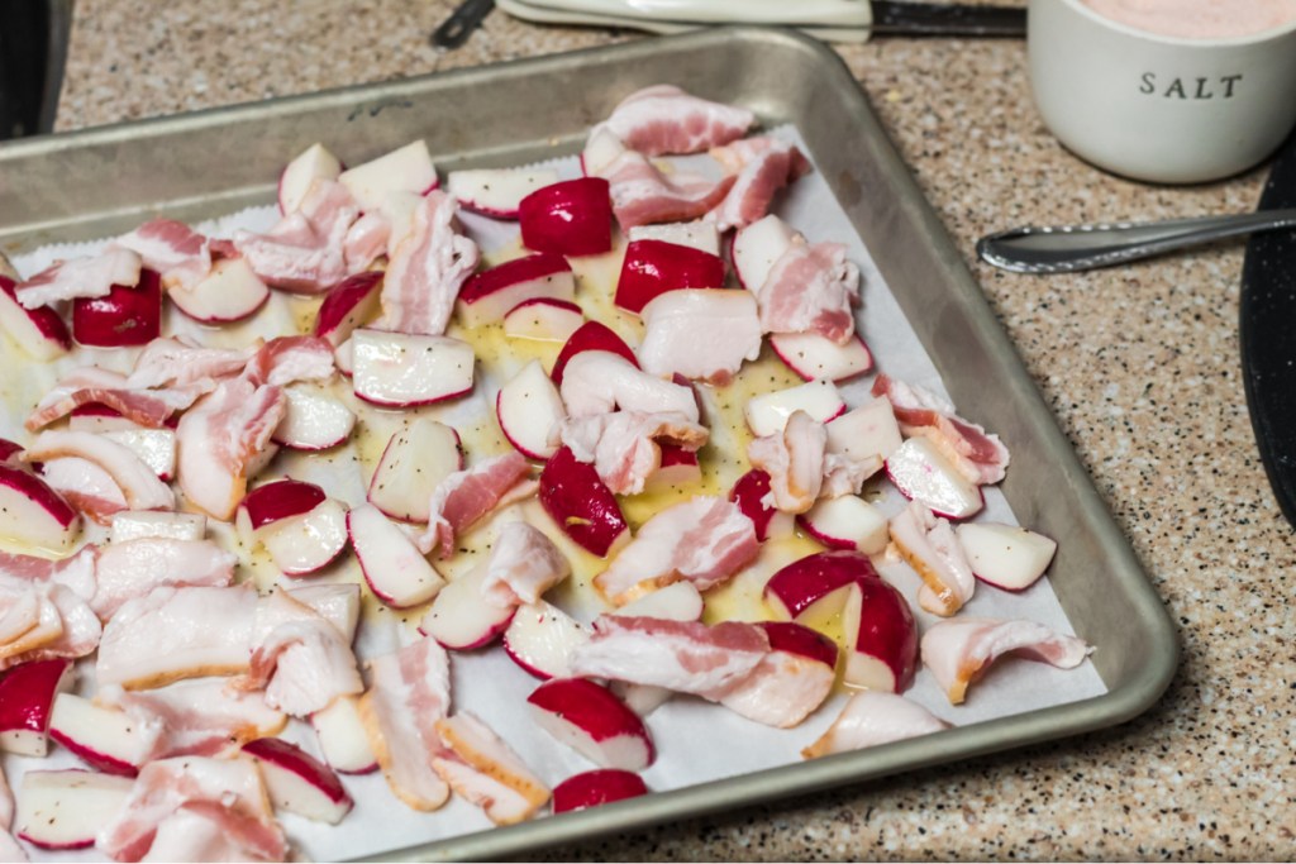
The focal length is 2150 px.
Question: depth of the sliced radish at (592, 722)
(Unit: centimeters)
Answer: 57.0 centimeters

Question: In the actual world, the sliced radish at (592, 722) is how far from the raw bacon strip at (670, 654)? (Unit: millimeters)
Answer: 28 millimeters

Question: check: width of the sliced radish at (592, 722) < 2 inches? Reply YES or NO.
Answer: YES

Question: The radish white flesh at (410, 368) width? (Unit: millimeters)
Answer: 22 millimeters

